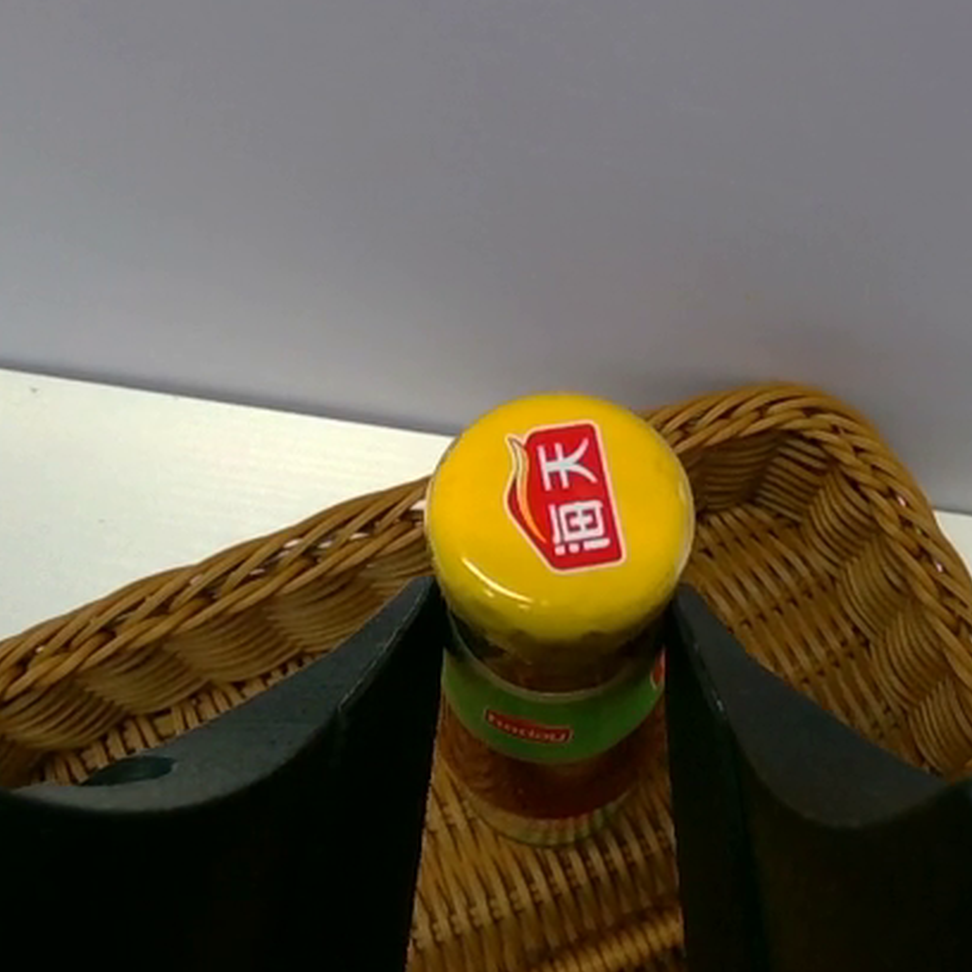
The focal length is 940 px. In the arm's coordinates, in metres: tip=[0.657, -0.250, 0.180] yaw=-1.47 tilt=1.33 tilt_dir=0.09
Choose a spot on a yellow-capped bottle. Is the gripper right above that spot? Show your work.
Yellow-capped bottle: at (561, 518)
Going straight down, the gripper lands at: (552, 597)
Offset right in the image ≈ 0.000 m
Offset up in the image ≈ 0.000 m
Image right, in the arm's axes = (cos(yaw), sin(yaw)) = (cos(-1.47), sin(-1.47)) = (0.101, -0.995)
Image up, in the arm's axes = (-sin(yaw), cos(yaw)) = (0.995, 0.101)
Move = offset right · image right + offset up · image up = 0.000 · (0.101, -0.995) + 0.000 · (0.995, 0.101) = (0.000, 0.000) m
Goal = tip + move = (0.657, -0.250) + (0.000, 0.000) = (0.657, -0.250) m
Distance to move = √(0.000² + 0.000²) = 0.000 m
Lined up (within 0.02 m)? 0.000 < 0.02, so yes
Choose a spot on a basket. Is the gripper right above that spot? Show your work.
Basket: at (846, 506)
Going straight down, the gripper lands at: (552, 597)
Offset right in the image ≈ 0.090 m
Offset up in the image ≈ 0.070 m
Image right, in the arm's axes = (cos(yaw), sin(yaw)) = (cos(-1.47), sin(-1.47)) = (0.101, -0.995)
Image up, in the arm's axes = (-sin(yaw), cos(yaw)) = (0.995, 0.101)
Move = offset right · image right + offset up · image up = 0.090 · (0.101, -0.995) + 0.070 · (0.995, 0.101) = (0.079, -0.082) m
Goal = tip + move = (0.657, -0.250) + (0.079, -0.082) = (0.736, -0.332) m
Distance to move = √(0.079² + (-0.082)²) = 0.114 m
Lined up (within 0.02 m)? 0.114 ≥ 0.02, so no
